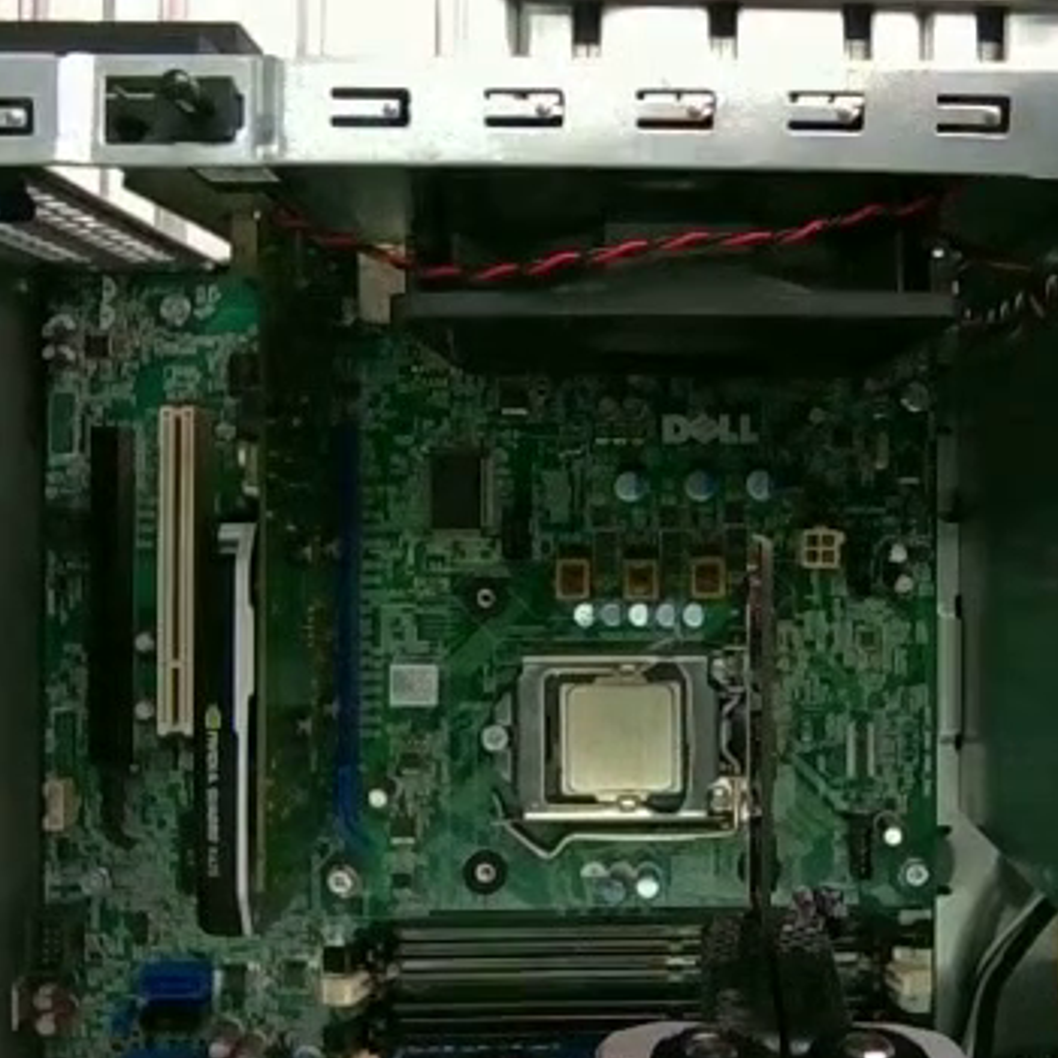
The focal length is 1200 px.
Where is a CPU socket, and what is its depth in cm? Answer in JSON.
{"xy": [618, 745], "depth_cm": 32.4}
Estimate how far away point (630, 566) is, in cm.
32.4
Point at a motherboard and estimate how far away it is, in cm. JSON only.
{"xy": [448, 669], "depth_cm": 32.8}
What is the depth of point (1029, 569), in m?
0.281
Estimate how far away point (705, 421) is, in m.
0.332
